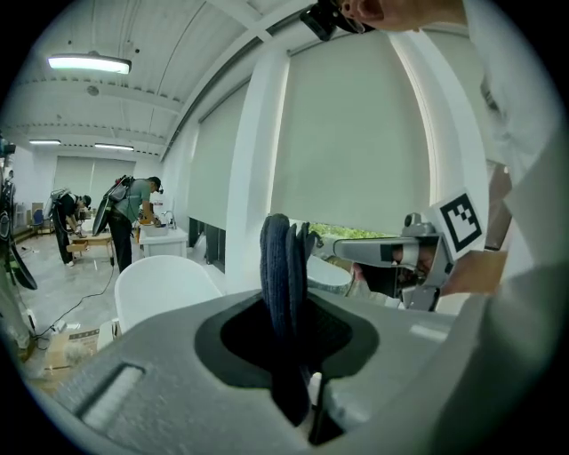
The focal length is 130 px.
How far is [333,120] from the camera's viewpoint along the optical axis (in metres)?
0.55

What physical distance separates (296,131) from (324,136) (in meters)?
0.18

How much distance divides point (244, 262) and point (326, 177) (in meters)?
0.62

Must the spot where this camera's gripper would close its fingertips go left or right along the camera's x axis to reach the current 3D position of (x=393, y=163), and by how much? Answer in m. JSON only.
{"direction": "right", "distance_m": 0.422}

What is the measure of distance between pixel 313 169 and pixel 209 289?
107.2 cm

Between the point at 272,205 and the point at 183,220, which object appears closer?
the point at 272,205

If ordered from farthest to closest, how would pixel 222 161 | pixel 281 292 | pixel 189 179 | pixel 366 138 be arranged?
pixel 189 179 → pixel 222 161 → pixel 366 138 → pixel 281 292

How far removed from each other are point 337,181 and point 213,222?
1.17 metres

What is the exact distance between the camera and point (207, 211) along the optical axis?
4.361 ft

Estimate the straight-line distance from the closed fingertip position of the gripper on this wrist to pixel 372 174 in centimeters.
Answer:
56.8

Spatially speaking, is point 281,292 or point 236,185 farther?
point 236,185

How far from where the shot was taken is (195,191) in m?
1.59

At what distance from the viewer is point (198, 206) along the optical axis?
4.897ft

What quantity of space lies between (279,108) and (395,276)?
1020mm

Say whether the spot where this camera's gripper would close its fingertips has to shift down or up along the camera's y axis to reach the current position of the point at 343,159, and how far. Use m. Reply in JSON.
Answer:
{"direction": "up", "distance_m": 0.350}

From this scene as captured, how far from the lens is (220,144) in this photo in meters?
1.22

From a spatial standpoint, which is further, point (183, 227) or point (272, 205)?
point (183, 227)

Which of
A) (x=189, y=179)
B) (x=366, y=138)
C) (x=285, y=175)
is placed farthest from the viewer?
(x=189, y=179)

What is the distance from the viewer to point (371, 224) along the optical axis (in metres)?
0.49

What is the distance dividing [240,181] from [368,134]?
0.68 meters

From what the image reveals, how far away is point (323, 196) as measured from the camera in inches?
23.72

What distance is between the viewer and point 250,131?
2.188 feet

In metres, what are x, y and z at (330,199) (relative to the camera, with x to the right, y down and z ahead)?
(0.204, -0.118, 0.584)

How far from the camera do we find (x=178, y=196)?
1.72 m

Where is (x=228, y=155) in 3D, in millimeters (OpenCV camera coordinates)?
(-519, -642, 1099)

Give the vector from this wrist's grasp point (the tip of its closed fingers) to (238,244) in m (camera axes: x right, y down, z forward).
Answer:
(-0.270, 0.056, 0.615)

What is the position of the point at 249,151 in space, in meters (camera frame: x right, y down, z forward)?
(-0.197, -0.407, 0.667)
